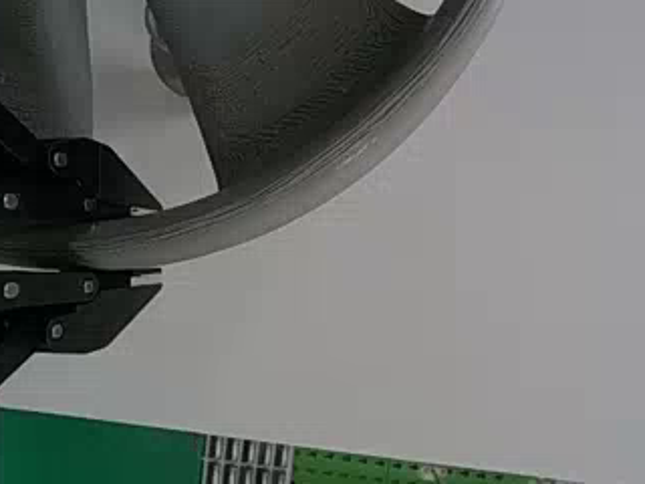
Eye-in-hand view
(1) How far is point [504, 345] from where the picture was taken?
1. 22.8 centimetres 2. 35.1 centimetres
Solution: 2
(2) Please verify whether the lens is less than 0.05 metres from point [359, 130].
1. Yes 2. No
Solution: 2
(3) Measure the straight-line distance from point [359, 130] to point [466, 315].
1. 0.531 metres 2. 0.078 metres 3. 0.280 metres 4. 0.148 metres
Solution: 3
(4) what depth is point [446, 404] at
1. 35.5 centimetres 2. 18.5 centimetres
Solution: 1
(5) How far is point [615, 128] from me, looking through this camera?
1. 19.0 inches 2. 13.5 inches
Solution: 2
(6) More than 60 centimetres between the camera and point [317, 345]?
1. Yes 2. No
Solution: 2
